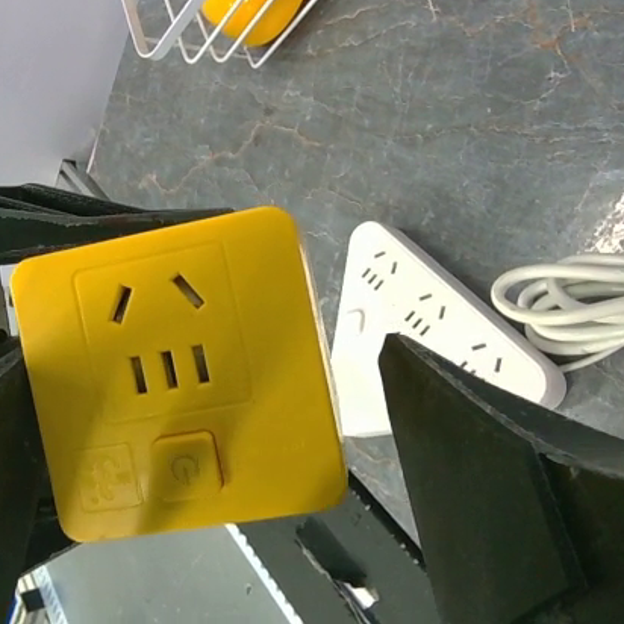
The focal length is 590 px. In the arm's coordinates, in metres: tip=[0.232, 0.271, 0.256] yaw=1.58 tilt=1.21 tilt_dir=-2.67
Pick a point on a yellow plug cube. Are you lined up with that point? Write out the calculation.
Yellow plug cube: pixel (174, 341)
Spot straight below the gripper: (566, 340)
Offset right in the image ≈ 0.021 m (measured parallel to the ground, though from here the point appears left of the landing spot)
Offset up in the image ≈ 0.001 m
Image right, in the arm's axes = (cos(yaw), sin(yaw)) = (cos(1.58), sin(1.58)) = (-0.009, 1.000)
Image up, in the arm's axes = (-sin(yaw), cos(yaw)) = (-1.000, -0.009)
Move = offset right · image right + offset up · image up = 0.021 · (-0.009, 1.000) + 0.001 · (-1.000, -0.009) = (-0.001, 0.021) m
Target = tip + move = (0.232, 0.271) + (-0.001, 0.021) = (0.231, 0.292) m
Length of the move = √((-0.001)² + 0.021²) = 0.021 m
Lined up (within 0.02 m)? 0.021 ≥ 0.02, so no
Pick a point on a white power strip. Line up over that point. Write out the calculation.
White power strip: pixel (396, 291)
Spot straight below the gripper: (566, 340)
Offset right in the image ≈ -0.090 m
Offset up in the image ≈ 0.030 m
Image right, in the arm's axes = (cos(yaw), sin(yaw)) = (cos(1.58), sin(1.58)) = (-0.009, 1.000)
Image up, in the arm's axes = (-sin(yaw), cos(yaw)) = (-1.000, -0.009)
Move = offset right · image right + offset up · image up = -0.090 · (-0.009, 1.000) + 0.030 · (-1.000, -0.009) = (-0.029, -0.090) m
Target = tip + move = (0.232, 0.271) + (-0.029, -0.090) = (0.203, 0.181) m
Length of the move = √((-0.029)² + (-0.090)²) = 0.095 m
Lined up to begin with (within 0.02 m)? 0.095 ≥ 0.02, so no
